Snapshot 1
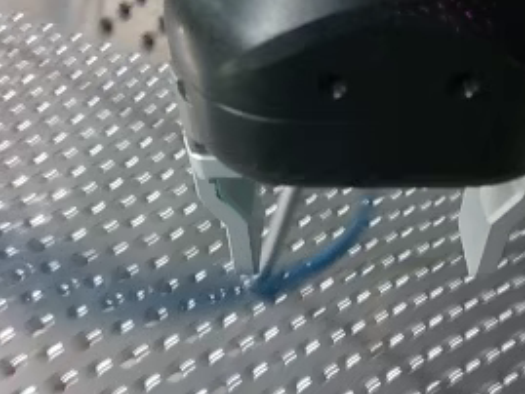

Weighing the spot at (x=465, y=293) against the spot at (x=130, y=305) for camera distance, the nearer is the spot at (x=130, y=305).
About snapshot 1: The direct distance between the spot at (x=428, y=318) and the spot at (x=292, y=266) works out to 7.5 cm.
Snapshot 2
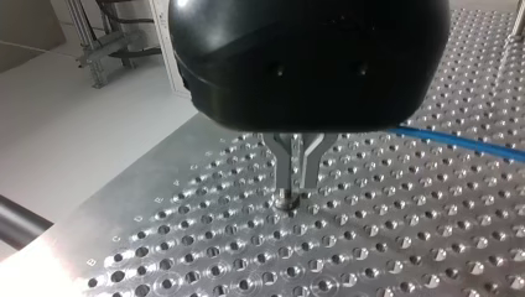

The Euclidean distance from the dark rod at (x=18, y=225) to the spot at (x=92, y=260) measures 11.3 cm.
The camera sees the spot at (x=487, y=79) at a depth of 38.1 cm.
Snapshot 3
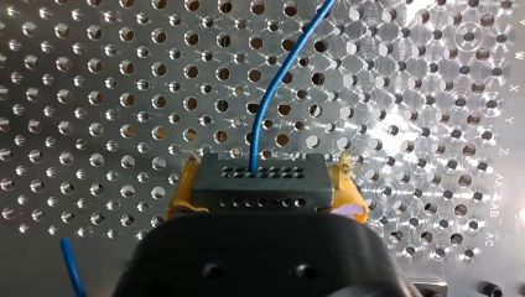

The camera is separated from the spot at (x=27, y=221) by 25.2 cm.
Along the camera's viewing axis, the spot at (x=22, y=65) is 23.5 cm out.
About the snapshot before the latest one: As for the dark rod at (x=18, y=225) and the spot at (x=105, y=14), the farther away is the spot at (x=105, y=14).
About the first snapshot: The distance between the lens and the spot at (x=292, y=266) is 30.2 cm.
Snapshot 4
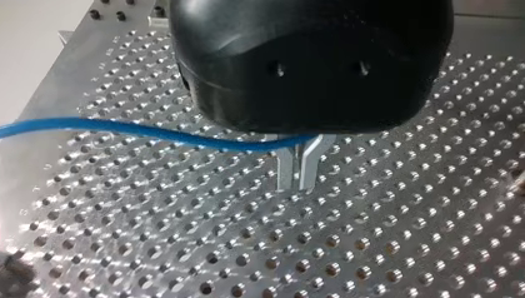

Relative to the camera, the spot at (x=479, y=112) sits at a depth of 33.0 cm.
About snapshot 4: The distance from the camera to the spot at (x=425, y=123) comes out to 32.4 cm.
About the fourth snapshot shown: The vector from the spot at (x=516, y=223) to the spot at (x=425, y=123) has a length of 10.2 cm.
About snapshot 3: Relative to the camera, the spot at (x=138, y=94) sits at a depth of 23.7 cm.
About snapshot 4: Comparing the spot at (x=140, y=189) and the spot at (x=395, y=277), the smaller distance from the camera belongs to the spot at (x=395, y=277).
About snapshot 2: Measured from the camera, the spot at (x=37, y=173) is 144.7 cm away.
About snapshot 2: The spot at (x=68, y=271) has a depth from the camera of 22.8 cm.
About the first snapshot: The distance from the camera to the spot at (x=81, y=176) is 31.7 cm.
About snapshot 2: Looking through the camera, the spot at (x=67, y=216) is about 26.7 cm away.
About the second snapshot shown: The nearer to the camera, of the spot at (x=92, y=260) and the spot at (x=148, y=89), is the spot at (x=92, y=260).
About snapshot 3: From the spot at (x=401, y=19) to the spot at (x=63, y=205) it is 24.8 cm.
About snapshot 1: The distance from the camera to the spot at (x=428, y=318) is 29.5 cm.
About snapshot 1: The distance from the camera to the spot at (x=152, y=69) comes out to 40.5 cm.
